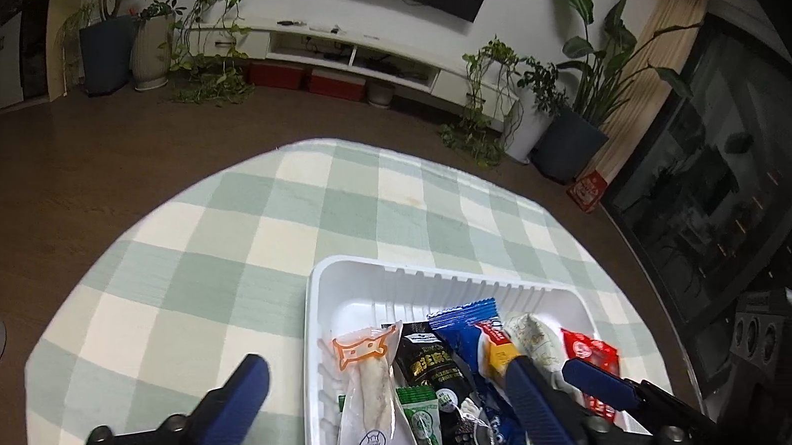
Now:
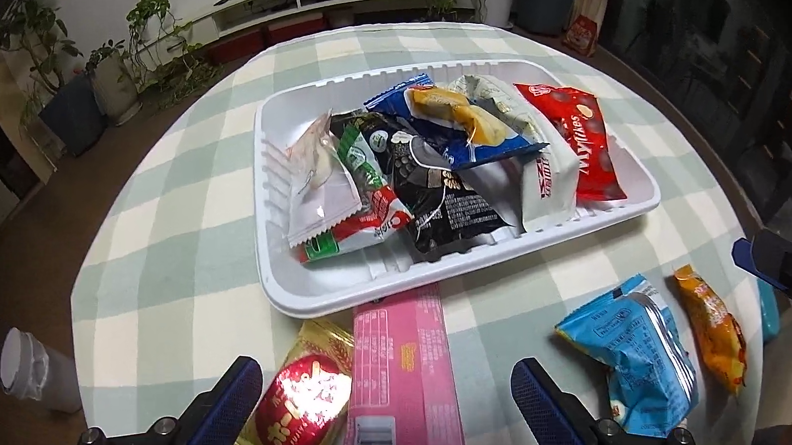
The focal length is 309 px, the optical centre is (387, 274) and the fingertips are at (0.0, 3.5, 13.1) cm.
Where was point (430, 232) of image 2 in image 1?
out of view
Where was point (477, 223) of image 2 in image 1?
out of view
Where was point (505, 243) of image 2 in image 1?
out of view
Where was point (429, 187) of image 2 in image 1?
out of view
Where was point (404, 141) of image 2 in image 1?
[470, 416]
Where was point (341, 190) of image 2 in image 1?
out of view
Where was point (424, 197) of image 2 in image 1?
out of view
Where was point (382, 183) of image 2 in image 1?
out of view
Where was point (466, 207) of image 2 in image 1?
out of view
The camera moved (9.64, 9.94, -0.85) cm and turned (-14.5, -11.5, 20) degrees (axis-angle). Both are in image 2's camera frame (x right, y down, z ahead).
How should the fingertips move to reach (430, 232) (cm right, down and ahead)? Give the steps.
In image 1: out of view, so can't triangulate
Depth ≈ 15.4 cm
Right of the camera = (x - centre x) × depth / focal length = (430 - 387) × 15.4 / 309 = 2.1 cm
Down from the camera = (y - centre y) × depth / focal length = (232 - 274) × 15.4 / 309 = -2.1 cm
Offset = (right, down, depth) - fingertips = (2.1, -2.1, 15.4) - (0.0, 3.5, 13.1) = (2.1, -5.6, 2.3) cm
Would the fingertips close on that exact spot? no
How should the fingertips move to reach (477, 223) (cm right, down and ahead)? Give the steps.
In image 1: out of view, so can't triangulate
Depth ≈ 16.1 cm
Right of the camera ≈ 4.9 cm
Down from the camera ≈ -2.8 cm
Offset = (right, down, depth) - fingertips = (4.9, -2.8, 16.1) - (0.0, 3.5, 13.1) = (4.9, -6.3, 3.0) cm
Would the fingertips close on that exact spot? no
